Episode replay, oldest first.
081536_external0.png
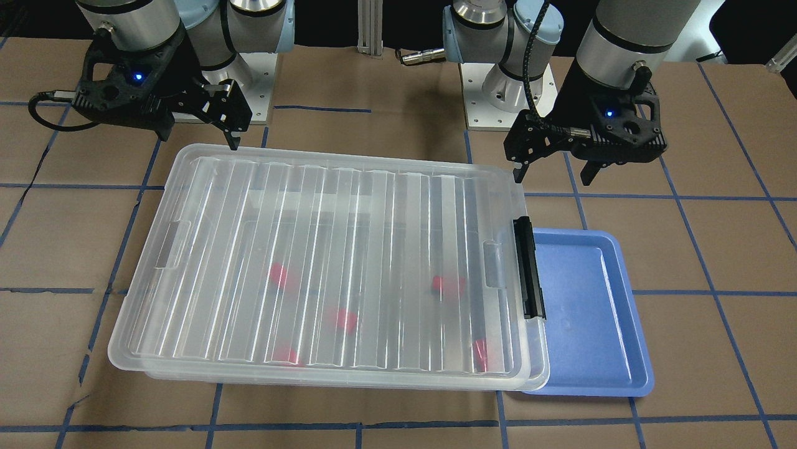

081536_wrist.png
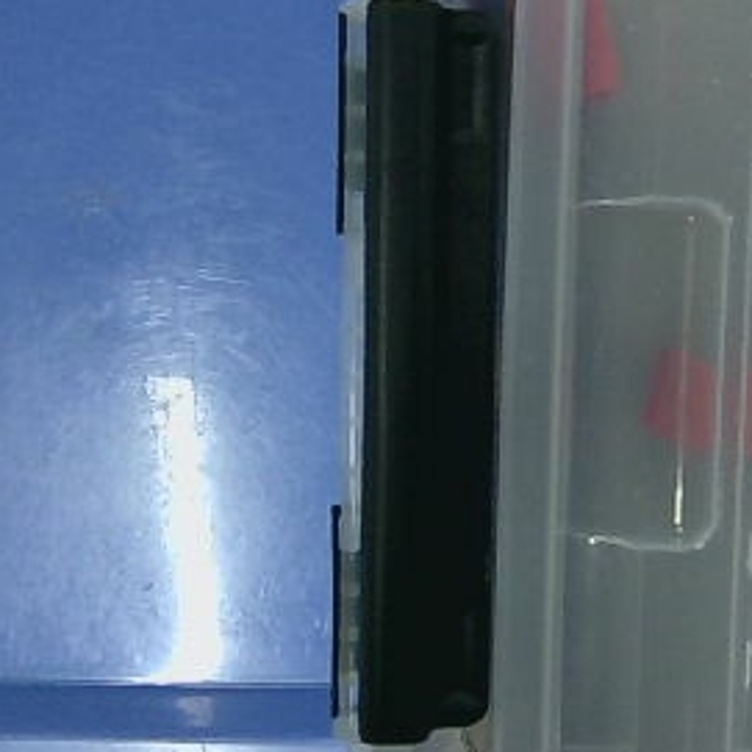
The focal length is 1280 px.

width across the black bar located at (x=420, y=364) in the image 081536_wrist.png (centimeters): 3.3
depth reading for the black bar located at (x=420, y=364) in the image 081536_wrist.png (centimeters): 31.1
